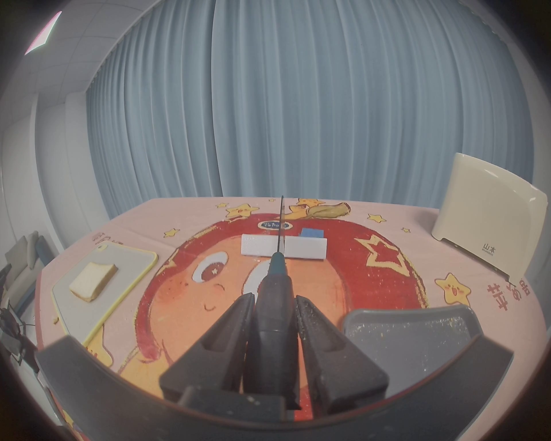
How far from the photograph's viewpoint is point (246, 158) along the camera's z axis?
0.86 meters

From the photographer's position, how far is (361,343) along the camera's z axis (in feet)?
0.28

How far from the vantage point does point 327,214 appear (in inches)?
12.04

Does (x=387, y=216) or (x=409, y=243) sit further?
(x=387, y=216)

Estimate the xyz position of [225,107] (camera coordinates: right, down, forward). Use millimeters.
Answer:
(-299, -675, 739)

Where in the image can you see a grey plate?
[410,339]

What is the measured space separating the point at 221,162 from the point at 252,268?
0.88 metres

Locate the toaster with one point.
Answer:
[490,215]

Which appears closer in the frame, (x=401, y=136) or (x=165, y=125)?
(x=401, y=136)

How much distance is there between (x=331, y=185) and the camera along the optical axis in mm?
820

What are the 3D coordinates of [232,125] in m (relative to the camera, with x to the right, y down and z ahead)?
(-0.264, -0.580, 0.797)

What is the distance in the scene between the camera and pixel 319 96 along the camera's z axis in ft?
2.01

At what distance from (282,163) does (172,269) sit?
30.95 inches

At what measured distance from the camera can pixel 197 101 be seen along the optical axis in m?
0.73

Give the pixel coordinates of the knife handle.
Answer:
(274, 287)

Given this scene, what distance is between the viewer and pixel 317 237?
234mm

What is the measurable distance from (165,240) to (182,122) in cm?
102.8

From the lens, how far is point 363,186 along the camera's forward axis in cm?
77.7

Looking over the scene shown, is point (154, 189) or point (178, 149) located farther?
point (154, 189)

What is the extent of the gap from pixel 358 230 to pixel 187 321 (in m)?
0.27
